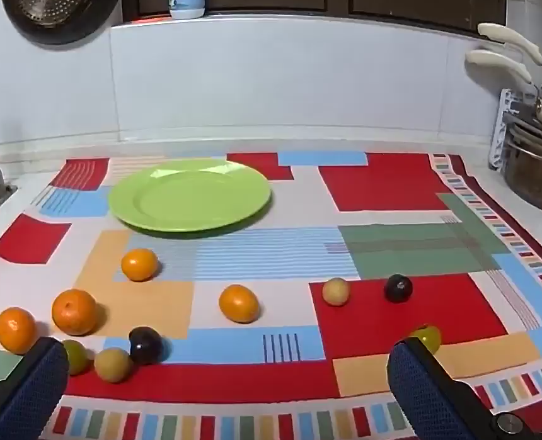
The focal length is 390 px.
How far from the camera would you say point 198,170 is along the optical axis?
0.590 metres

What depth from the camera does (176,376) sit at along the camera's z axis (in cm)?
27.2

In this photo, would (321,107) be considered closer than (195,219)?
No

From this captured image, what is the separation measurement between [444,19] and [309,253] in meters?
0.560

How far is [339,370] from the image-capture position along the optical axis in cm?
28.5

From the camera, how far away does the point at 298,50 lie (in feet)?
1.931

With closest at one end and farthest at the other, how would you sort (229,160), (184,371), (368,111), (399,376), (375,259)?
1. (399,376)
2. (184,371)
3. (375,259)
4. (229,160)
5. (368,111)

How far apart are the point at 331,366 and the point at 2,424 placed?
26.2 cm

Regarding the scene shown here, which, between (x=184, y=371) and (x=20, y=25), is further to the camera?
(x=20, y=25)

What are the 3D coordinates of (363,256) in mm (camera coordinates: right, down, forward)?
(104, 40, 422)

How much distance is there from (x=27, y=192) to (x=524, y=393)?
0.714 metres

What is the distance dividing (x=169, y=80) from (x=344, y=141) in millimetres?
315

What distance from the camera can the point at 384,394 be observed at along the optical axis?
26.3cm

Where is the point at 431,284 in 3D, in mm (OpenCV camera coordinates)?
(170, 66, 380)

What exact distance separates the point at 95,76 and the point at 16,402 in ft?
2.061

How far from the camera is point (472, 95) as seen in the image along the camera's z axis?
0.643 m

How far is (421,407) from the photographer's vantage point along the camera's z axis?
0.277 feet

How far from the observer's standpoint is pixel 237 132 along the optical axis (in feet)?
2.129

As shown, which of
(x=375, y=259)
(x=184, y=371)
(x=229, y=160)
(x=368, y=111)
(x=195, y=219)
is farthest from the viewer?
(x=368, y=111)

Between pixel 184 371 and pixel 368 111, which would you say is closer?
pixel 184 371

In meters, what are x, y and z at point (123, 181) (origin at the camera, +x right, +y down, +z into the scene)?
(-0.213, -0.057, 0.534)

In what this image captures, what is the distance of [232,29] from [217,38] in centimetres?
2.9

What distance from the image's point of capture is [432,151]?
2.217 ft
